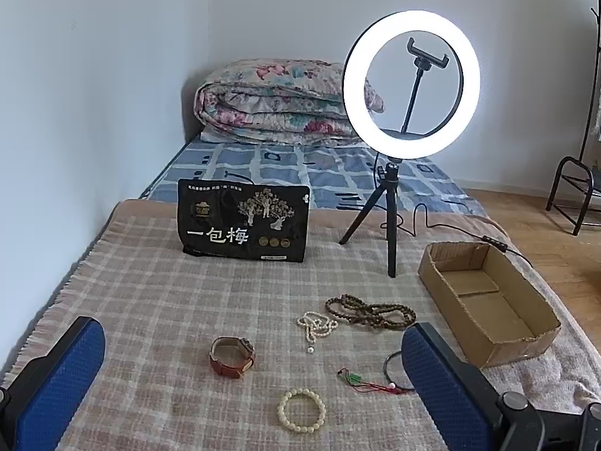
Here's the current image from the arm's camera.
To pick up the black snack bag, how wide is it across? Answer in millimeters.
139
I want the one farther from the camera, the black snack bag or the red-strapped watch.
black snack bag
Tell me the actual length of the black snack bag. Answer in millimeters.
235
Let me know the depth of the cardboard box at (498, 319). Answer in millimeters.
485
